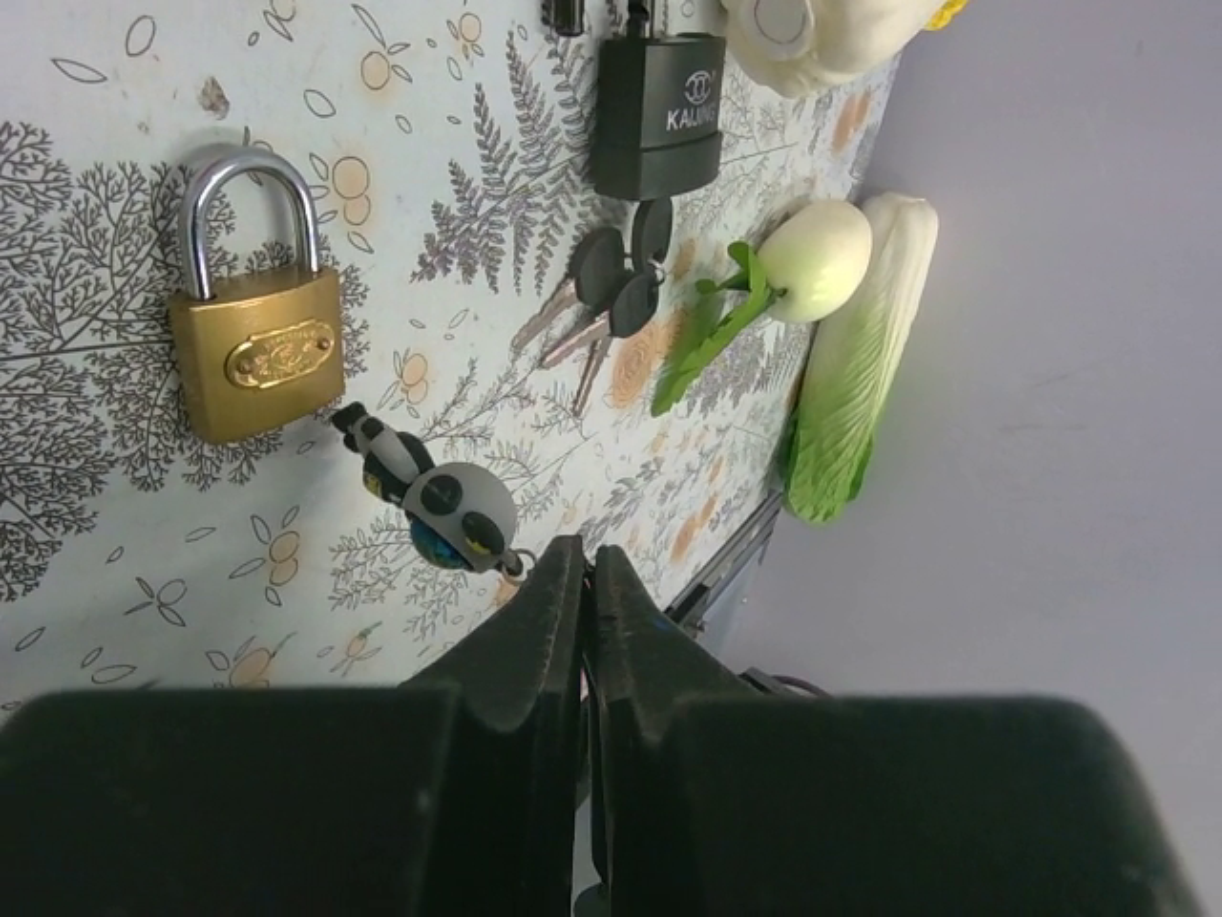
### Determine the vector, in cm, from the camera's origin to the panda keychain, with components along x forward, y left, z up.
16.8, 3.0, -0.9

